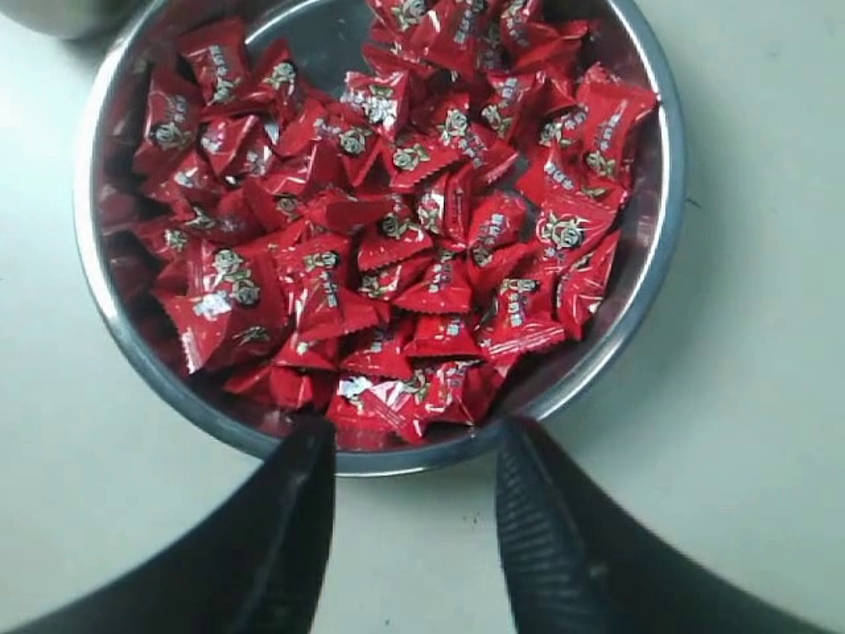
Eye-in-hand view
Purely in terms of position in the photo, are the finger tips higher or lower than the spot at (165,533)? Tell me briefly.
The finger tips are higher in the photo.
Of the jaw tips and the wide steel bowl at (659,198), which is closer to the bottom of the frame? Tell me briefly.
The jaw tips are closer to the bottom edge than the wide steel bowl at (659,198).
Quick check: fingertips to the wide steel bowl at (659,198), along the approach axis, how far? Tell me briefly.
That'd be 134 millimeters.
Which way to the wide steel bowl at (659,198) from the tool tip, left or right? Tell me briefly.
right
